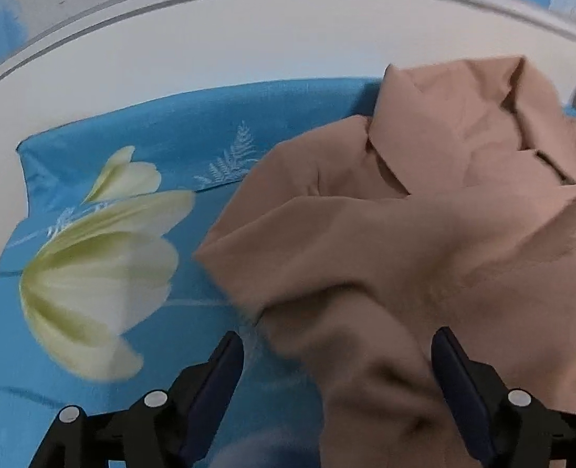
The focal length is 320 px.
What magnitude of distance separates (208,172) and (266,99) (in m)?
0.090

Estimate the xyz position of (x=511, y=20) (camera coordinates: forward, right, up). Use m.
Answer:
(0.208, 0.205, 0.215)

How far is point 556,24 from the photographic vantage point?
195 mm

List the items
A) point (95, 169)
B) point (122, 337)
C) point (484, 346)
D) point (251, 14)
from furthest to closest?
point (95, 169) → point (251, 14) → point (122, 337) → point (484, 346)

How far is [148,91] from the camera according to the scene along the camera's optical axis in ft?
0.901

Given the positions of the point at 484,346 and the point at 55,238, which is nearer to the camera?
the point at 484,346

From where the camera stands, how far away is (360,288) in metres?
0.136

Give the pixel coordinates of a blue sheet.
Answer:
(11, 354)

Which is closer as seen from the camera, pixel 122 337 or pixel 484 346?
pixel 484 346

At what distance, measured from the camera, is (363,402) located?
0.104m

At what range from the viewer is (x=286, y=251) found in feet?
0.518

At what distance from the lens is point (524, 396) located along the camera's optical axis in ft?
0.200

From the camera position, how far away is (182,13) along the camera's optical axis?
0.222 meters

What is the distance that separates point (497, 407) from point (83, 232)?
0.284 metres

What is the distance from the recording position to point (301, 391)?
0.141 meters

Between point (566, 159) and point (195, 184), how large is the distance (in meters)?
0.358

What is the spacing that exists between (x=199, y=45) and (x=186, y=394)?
27.3 centimetres

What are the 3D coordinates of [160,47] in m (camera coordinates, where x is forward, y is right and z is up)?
(0.243, -0.121, 0.167)

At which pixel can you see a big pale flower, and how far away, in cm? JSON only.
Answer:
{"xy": [98, 269], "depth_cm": 20.4}
